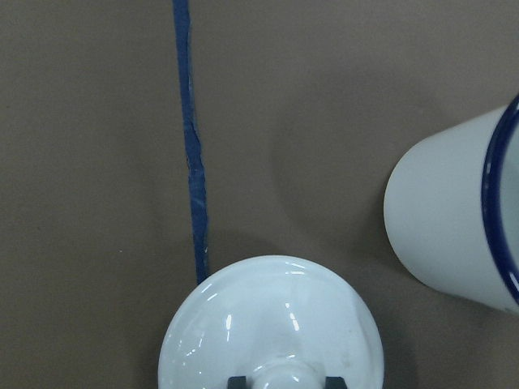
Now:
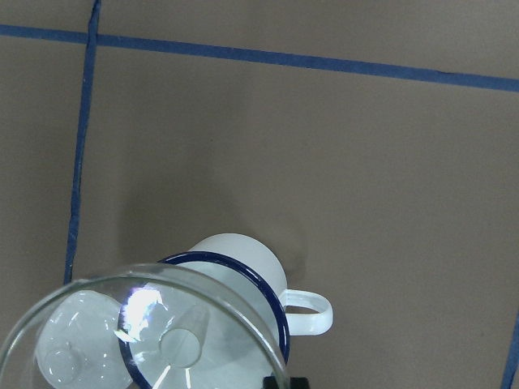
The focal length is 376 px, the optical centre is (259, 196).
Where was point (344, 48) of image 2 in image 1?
out of view
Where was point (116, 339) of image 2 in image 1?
out of view
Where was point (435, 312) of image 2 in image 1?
out of view
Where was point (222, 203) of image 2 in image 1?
[408, 96]
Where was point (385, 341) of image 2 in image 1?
out of view
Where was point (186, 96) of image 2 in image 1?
out of view
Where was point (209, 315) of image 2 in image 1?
out of view
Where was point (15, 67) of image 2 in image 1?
out of view
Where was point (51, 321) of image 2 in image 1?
out of view
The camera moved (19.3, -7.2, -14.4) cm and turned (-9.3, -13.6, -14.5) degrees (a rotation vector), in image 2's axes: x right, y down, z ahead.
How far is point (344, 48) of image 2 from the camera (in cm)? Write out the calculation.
Match in image 1: out of view, so can't triangulate
Depth by eye ≈ 31.0 cm
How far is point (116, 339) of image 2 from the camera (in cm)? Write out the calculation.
Match in image 1: out of view, so can't triangulate
Depth by eye ≈ 20.0 cm
